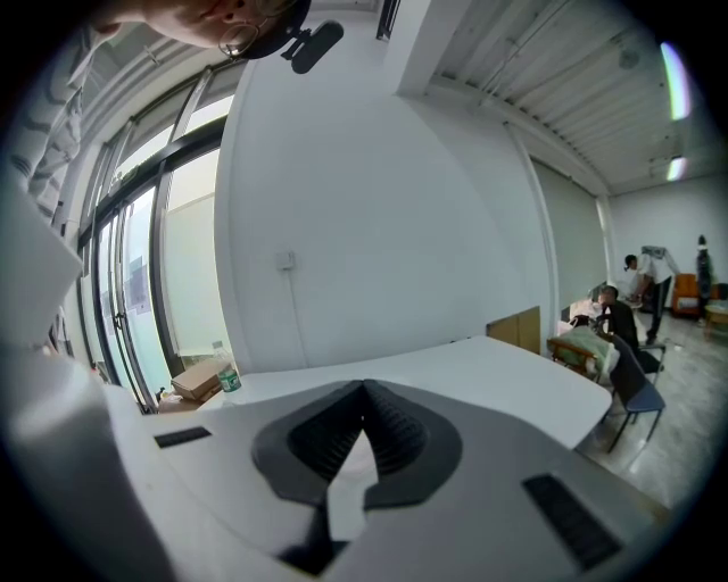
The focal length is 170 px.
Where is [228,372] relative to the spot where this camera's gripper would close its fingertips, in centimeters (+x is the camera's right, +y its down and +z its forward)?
(-43.0, 20.0, 31.9)

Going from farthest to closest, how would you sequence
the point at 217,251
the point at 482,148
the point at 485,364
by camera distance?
1. the point at 482,148
2. the point at 217,251
3. the point at 485,364

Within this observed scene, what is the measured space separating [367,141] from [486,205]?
2.654ft

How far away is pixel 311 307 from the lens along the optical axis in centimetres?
76.8

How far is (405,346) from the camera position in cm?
84.3

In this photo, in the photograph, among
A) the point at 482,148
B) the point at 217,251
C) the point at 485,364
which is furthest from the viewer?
the point at 482,148

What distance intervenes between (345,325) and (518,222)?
1.365 meters

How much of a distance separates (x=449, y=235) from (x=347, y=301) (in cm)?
64.9

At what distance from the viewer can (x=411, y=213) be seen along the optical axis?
816 millimetres

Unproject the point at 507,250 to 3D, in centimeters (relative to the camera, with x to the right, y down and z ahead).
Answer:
(93.3, -27.6, 92.8)

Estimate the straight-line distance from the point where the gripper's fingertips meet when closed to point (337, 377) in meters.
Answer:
0.565

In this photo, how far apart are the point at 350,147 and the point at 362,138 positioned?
3.78 inches

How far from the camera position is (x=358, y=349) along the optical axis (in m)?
0.808

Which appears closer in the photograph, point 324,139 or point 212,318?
point 324,139

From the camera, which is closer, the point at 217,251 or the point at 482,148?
the point at 217,251

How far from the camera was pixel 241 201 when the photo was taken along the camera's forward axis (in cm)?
68.3

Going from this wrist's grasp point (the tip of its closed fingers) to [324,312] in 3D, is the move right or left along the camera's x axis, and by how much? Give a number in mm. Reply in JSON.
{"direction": "left", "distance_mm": 186}

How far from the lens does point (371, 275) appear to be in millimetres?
802

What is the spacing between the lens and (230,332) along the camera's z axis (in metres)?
0.691

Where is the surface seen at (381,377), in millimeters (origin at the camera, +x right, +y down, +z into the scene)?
(53, 298, 558)

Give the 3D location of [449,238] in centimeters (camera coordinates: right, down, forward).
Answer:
(45.3, -29.5, 85.6)

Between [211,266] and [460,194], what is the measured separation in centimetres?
165.0

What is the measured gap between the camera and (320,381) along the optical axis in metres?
0.578

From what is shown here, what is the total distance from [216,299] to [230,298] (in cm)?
43.8

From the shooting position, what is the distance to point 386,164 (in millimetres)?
782

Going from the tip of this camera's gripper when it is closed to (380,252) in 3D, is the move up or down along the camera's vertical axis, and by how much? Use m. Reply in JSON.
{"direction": "up", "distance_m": 0.241}

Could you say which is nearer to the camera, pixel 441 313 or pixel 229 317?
pixel 229 317
